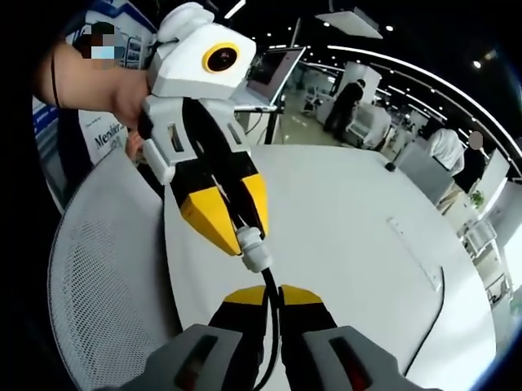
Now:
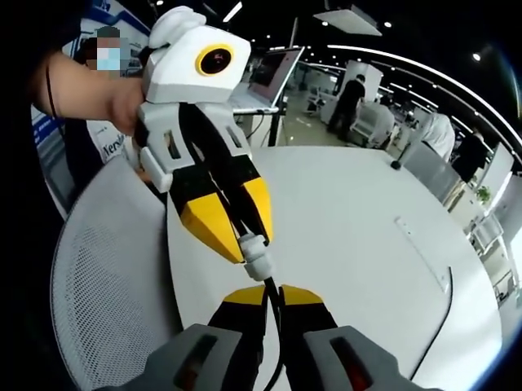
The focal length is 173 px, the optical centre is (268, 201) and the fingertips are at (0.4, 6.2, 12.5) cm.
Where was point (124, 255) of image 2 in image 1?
[122, 248]
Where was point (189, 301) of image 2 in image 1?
[186, 300]
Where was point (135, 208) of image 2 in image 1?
[133, 201]
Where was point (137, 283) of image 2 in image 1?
[135, 278]
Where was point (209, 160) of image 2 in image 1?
[210, 154]
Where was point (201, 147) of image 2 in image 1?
[202, 142]
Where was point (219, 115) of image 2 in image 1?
[221, 111]
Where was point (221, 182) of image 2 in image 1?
[221, 176]
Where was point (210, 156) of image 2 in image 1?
[211, 151]
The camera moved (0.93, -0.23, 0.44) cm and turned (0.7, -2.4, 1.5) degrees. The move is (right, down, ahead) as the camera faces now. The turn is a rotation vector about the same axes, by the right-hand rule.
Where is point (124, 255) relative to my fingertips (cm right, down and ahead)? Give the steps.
In image 1: (122, 248)
Lens distortion: too large to triangulate
Depth by eye ~ 17.8 cm
Right of the camera ~ -21.0 cm
Down from the camera ~ 7.8 cm
From the fingertips = (right, down, depth) - fingertips = (-21.0, 7.8, 17.8) - (0.4, 6.2, 12.5) = (-21.4, 1.6, 5.3) cm
Is that point where the fingertips would close? no
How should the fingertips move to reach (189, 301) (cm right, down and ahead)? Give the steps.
In image 1: (186, 300)
Lens distortion: too large to triangulate
Depth by eye ~ 20.7 cm
Right of the camera ~ -11.7 cm
Down from the camera ~ 14.9 cm
From the fingertips = (right, down, depth) - fingertips = (-11.7, 14.9, 20.7) - (0.4, 6.2, 12.5) = (-12.1, 8.7, 8.2) cm
Is that point where the fingertips would close? no
